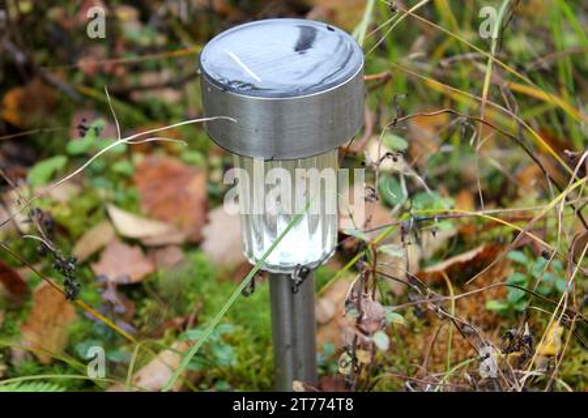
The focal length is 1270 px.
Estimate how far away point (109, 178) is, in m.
0.630
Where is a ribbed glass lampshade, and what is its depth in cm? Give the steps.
Pixel: (284, 208)
Edges: (284, 272), (293, 160)
Span in the image = √((293 − 284)² + (272 − 160)²) = 112 px
Real span ≈ 4.0 cm
Depth = focal length × real span / span in the image = 1270 × 4.0 / 112 = 45.4 cm
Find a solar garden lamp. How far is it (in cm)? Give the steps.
Pixel: (286, 157)
Edges: (278, 18), (292, 387)
Span in the image = √((292 − 278)² + (387 − 18)²) = 369 px
Real span ≈ 12.5 cm
Depth = focal length × real span / span in the image = 1270 × 12.5 / 369 = 43.0 cm
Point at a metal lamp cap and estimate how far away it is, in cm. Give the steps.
Pixel: (282, 88)
Edges: (203, 89), (362, 86)
Span in the image = √((362 − 203)² + (89 − 86)²) = 159 px
Real span ≈ 5.2 cm
Depth = focal length × real span / span in the image = 1270 × 5.2 / 159 = 41.5 cm
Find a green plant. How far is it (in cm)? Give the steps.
Pixel: (524, 281)
Edges: (488, 308), (561, 261)
Span in the image = √((561 − 488)² + (308 − 261)²) = 87 px
Real span ≈ 3.4 cm
Depth = focal length × real span / span in the image = 1270 × 3.4 / 87 = 49.6 cm
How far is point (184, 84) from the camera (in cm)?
68.1
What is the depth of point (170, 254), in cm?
57.7
